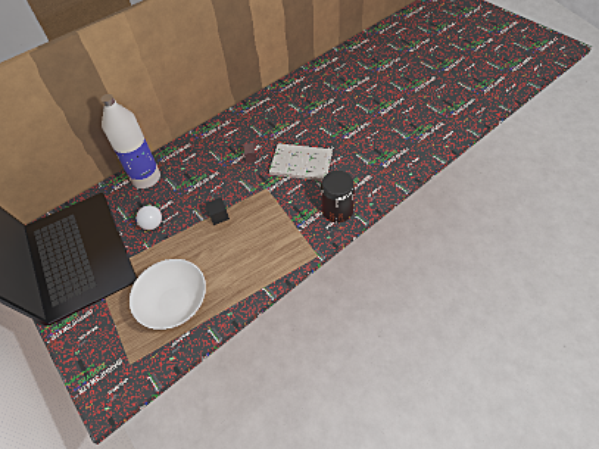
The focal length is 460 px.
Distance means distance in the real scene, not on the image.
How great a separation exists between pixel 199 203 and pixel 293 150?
0.327m

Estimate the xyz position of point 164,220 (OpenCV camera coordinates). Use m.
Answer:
(-0.382, -0.014, 1.307)

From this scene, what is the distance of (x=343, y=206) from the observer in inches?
47.37

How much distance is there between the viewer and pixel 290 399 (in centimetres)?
180.0

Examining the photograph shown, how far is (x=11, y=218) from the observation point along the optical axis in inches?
49.11

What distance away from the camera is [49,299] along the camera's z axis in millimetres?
1174

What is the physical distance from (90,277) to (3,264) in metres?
0.196

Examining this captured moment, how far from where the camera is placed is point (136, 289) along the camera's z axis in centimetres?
113.6

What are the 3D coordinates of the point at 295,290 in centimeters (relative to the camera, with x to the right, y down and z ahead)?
(-2.0, 28.5, 205.1)

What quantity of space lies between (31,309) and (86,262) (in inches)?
6.93

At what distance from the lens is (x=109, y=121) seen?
117.3 centimetres

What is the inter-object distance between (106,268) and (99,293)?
7.1 centimetres

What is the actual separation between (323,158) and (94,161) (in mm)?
684

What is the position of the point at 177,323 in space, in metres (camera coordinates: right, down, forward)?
(-0.288, 0.230, 1.109)

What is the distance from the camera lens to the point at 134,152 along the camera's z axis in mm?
1259

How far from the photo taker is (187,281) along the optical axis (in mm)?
1179

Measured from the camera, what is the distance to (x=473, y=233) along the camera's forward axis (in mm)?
2160
